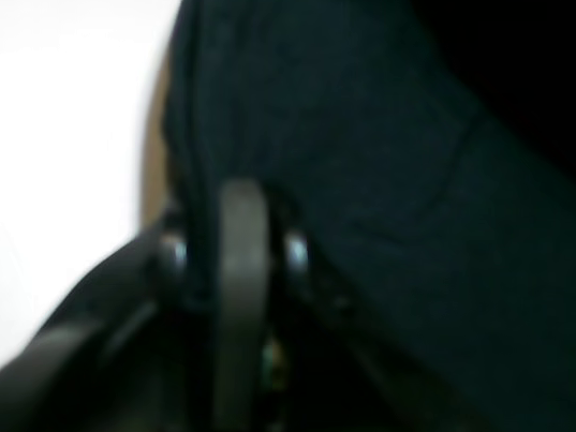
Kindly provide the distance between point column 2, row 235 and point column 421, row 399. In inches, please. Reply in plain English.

Just about 3.6 inches.

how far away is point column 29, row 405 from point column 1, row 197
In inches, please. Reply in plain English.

2.8 inches or so.

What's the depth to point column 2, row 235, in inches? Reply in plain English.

Roughly 4.6 inches.

